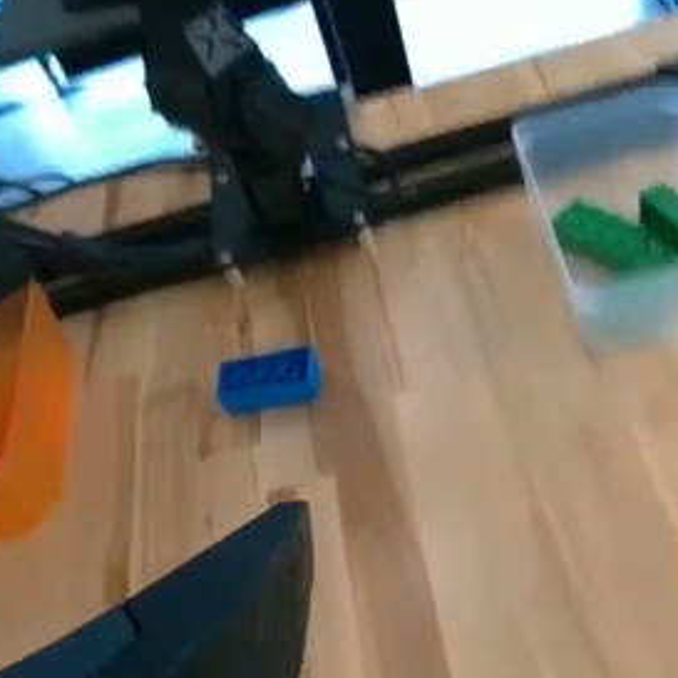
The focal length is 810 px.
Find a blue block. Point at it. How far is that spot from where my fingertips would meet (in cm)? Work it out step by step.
Where the fingertips would meet: pixel (512, 532), depth ~ 10.9 cm
Blue block: pixel (262, 381), depth ~ 53.2 cm
Forward = object depth - fingertip depth = 53.2 - 10.9 = 42.3 cm
Right of the fingertips ~ -12.4 cm
Down from the fingertips ~ -2.7 cm
Distance = sqrt(forward**2 + right**2 + down**2) = sqrt(42.3**2 + (-12.4)**2 + (-2.7)**2) = 44.2 cm
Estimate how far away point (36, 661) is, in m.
0.065
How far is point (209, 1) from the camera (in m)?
0.507
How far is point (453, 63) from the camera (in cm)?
240.8
